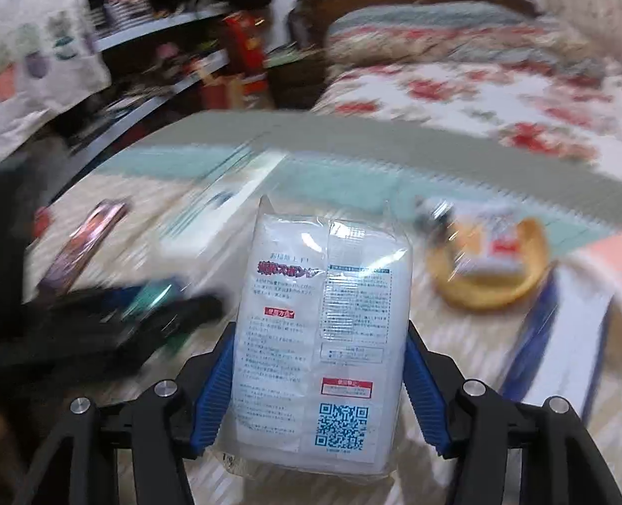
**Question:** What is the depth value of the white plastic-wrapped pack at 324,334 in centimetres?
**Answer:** 10.2

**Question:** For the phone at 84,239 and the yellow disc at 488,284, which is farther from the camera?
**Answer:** phone

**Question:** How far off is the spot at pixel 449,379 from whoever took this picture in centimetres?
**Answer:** 7.8

